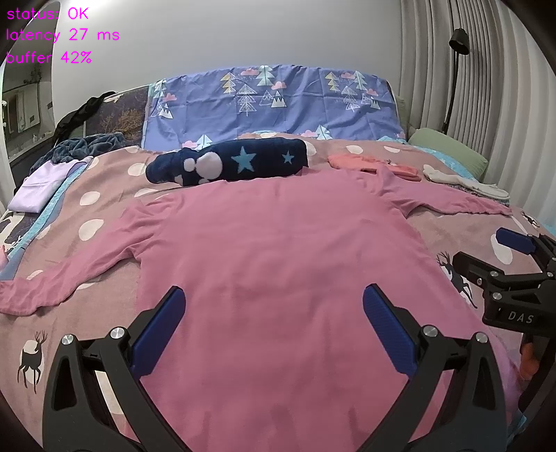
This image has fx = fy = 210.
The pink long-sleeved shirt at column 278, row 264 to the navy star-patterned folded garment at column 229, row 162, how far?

288 mm

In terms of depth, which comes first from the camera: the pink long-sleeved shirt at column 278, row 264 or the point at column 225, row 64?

the pink long-sleeved shirt at column 278, row 264

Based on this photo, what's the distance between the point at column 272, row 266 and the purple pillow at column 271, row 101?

1005 mm

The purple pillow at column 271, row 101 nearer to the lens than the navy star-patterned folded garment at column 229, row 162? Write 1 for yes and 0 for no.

0

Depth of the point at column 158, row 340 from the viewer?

73 mm

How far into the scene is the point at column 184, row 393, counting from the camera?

119 mm

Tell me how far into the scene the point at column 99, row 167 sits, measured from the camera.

493 mm

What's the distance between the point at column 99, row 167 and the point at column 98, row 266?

486 mm

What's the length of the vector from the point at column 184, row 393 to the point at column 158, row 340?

98 mm

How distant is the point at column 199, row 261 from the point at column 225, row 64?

1237 mm

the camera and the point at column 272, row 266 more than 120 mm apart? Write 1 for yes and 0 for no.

1

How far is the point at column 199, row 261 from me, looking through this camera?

236 mm

